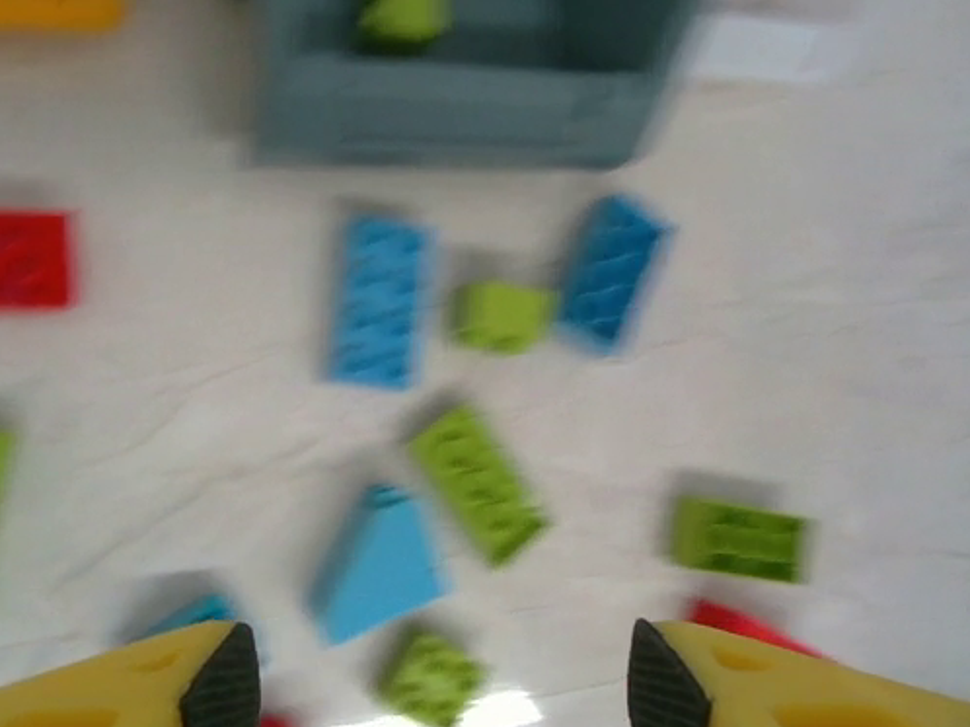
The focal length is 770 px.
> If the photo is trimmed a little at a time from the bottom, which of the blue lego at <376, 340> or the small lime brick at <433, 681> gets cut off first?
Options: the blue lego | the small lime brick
the small lime brick
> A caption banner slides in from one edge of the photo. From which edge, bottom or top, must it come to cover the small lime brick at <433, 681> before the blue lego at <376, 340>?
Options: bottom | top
bottom
